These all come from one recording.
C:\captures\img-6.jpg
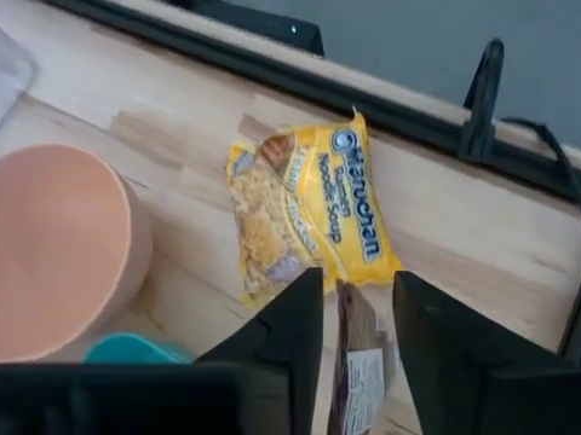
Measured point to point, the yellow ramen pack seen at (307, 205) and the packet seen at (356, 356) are 11.6 cm apart.
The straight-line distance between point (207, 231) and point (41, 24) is 30.3 cm.
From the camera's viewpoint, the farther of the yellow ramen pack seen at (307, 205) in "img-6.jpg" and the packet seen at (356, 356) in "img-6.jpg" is the yellow ramen pack.
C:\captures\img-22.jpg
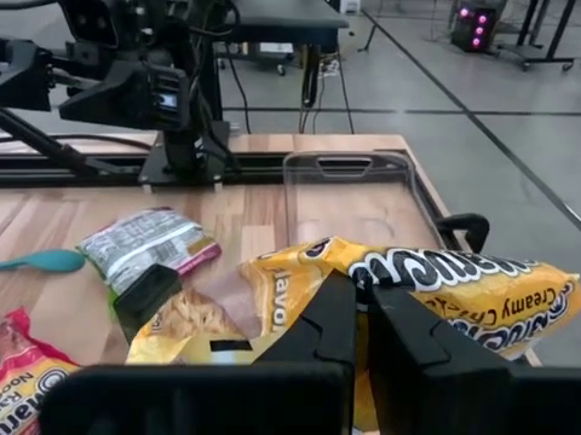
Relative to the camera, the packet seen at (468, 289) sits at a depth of 10.3 cm.
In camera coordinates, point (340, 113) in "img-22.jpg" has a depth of 304.6 cm.
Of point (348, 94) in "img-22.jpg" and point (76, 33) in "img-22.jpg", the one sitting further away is point (348, 94) in "img-22.jpg".
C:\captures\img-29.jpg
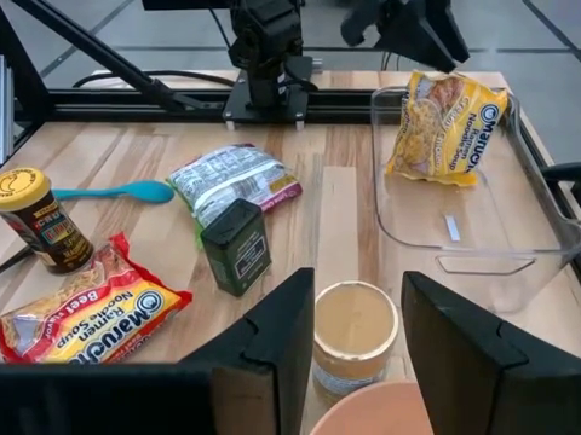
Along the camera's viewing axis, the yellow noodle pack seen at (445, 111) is 44.1 cm out.
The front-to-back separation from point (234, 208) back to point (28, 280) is 6.5 cm.
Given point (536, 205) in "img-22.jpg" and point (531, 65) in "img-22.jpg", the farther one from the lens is point (531, 65) in "img-22.jpg".
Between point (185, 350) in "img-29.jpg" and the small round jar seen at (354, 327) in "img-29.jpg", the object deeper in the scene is point (185, 350) in "img-29.jpg".
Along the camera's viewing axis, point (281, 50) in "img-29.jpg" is 54.4 cm out.
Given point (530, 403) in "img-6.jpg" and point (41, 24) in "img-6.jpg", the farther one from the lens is point (41, 24) in "img-6.jpg".
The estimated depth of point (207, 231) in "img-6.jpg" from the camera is 33.4 cm.
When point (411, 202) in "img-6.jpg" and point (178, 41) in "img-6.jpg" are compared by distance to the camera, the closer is point (411, 202) in "img-6.jpg".
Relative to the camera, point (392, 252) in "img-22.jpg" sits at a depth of 10.4 cm.
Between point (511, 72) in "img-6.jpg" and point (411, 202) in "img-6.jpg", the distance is 121.2 cm.
